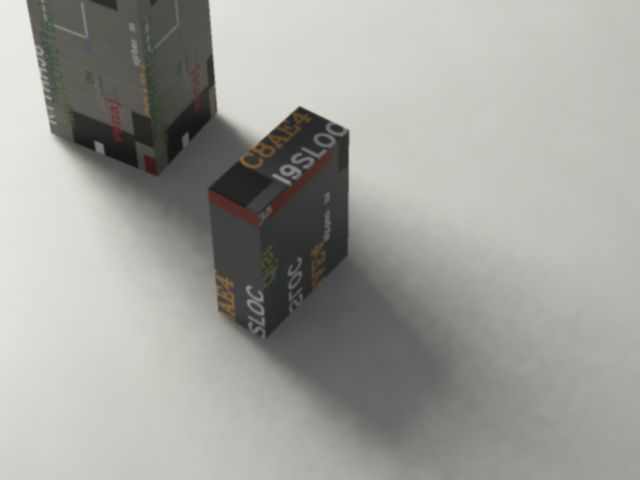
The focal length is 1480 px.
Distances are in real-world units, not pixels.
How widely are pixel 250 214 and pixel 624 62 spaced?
0.309 metres

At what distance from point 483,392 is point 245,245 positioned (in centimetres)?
13.4

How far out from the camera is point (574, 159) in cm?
82.0

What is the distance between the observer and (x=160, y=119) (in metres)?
0.790

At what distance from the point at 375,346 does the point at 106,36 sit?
20.8 centimetres

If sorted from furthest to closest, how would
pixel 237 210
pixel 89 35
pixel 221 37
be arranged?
1. pixel 221 37
2. pixel 89 35
3. pixel 237 210

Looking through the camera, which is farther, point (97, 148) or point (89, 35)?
point (97, 148)

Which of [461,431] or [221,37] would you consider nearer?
[461,431]

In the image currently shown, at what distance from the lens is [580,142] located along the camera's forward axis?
0.829 m

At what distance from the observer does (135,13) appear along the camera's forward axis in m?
0.731

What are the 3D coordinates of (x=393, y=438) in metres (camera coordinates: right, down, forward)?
(0.034, 0.093, 0.691)

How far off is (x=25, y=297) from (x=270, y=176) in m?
0.155

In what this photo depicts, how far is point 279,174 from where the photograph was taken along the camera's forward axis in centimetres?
68.5

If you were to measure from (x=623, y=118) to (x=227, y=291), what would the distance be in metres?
0.265

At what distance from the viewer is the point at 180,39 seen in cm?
77.8

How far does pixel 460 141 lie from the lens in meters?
0.830

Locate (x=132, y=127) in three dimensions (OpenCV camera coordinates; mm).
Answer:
(-100, -60, 793)

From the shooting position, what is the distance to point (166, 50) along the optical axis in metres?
0.769

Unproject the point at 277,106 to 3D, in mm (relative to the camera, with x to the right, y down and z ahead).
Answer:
(-24, -77, 852)

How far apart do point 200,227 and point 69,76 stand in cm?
10.8

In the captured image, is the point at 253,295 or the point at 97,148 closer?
the point at 253,295

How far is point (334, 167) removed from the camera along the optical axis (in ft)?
2.333

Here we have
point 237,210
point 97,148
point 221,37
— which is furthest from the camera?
point 221,37
